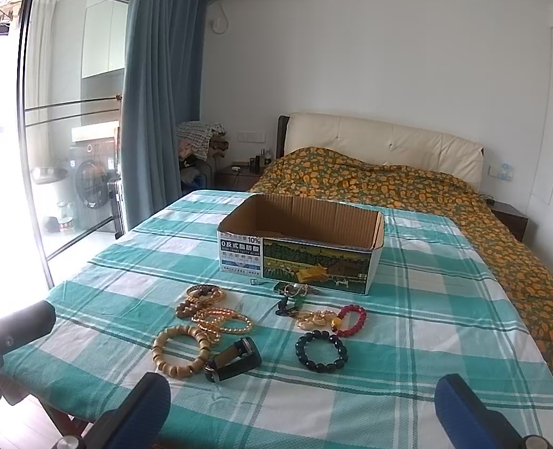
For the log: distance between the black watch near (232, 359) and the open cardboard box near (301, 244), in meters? approx. 0.231 m
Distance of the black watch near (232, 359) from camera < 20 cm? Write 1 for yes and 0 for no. 0
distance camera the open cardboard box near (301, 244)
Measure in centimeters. approx. 54.3 cm
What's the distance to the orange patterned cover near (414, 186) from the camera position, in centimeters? approx. 229.7 cm
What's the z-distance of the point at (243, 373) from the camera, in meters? approx. 0.370 m
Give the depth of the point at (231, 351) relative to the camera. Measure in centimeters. approx. 38.5 cm
